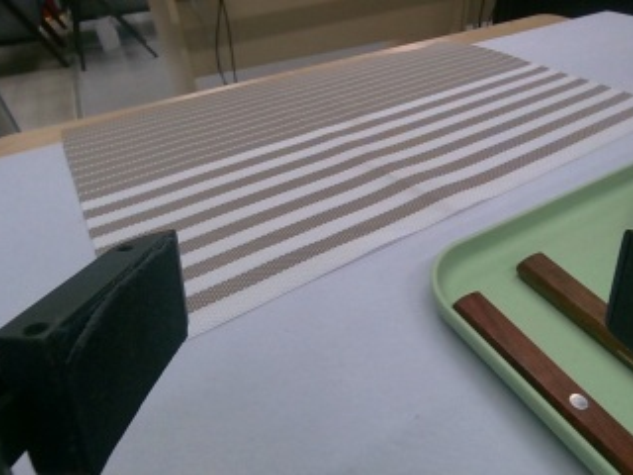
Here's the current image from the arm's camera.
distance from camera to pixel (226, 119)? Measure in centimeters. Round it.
The camera is 39 cm from pixel (226, 119).
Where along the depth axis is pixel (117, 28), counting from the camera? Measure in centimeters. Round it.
I'd say 316 cm.
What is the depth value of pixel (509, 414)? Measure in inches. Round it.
Looks like 6 in.
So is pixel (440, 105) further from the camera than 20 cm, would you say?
Yes.
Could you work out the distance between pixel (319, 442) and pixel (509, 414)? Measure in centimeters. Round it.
I get 7 cm.
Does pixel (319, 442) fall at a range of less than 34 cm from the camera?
Yes.
